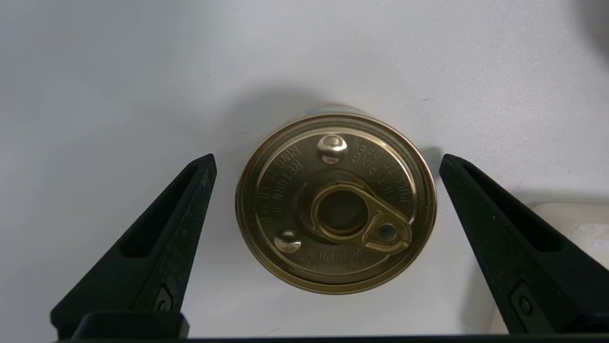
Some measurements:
- What's the range from the camera to the surface at [62, 263]?
- approx. 16.6 centimeters
- is the surface at [368, 42] further away than 20 centimeters from cam
- no
- Between the surface at [496, 49] and the surface at [556, 287], what's closest to the camera?
- the surface at [556, 287]
- What's the camera's distance to the surface at [92, 29]?
- approx. 12.8 centimeters
- The surface at [291, 163] is how far from the surface at [496, 49]?
- approx. 9.3 centimeters
